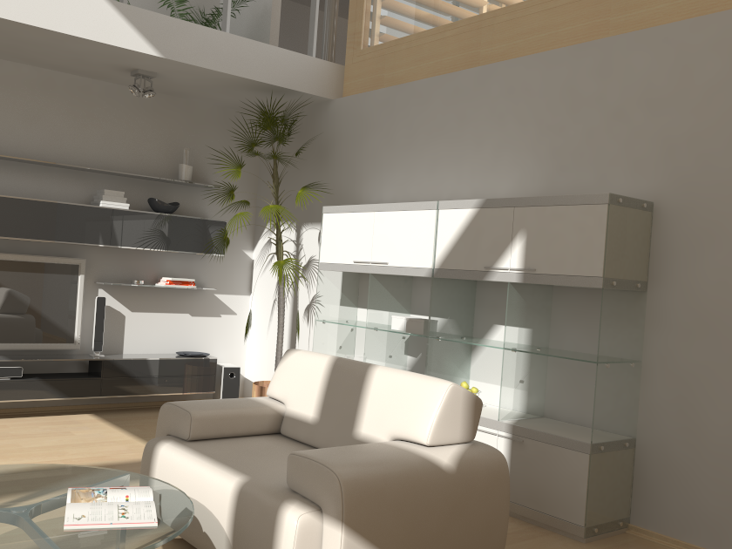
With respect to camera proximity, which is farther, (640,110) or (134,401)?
(134,401)

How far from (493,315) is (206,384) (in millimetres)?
2878

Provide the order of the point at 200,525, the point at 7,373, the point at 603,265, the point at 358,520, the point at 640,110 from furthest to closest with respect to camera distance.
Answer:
the point at 7,373 → the point at 640,110 → the point at 603,265 → the point at 200,525 → the point at 358,520

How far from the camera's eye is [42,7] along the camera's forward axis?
492cm

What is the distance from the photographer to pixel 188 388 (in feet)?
21.5

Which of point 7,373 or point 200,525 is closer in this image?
point 200,525

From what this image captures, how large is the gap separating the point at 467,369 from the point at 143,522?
112 inches

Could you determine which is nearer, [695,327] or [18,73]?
[695,327]

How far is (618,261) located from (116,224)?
392cm

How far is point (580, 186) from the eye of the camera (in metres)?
4.49

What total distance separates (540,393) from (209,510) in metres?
2.24

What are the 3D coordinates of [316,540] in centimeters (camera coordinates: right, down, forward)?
(-18, 95, 274)

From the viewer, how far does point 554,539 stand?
12.8 feet

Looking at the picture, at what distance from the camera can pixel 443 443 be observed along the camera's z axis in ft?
10.5

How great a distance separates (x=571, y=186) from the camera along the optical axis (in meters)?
4.54

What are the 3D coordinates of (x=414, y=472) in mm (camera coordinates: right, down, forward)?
(182, 749, 2916)

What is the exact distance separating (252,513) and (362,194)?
353cm

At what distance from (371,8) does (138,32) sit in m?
1.92

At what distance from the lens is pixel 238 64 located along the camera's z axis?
19.1 ft

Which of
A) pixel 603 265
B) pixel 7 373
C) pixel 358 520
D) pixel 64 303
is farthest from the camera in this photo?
pixel 64 303

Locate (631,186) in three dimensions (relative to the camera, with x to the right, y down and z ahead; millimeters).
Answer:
(1441, -475, 4241)

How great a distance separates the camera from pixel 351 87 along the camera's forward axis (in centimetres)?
639

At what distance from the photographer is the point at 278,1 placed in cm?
737
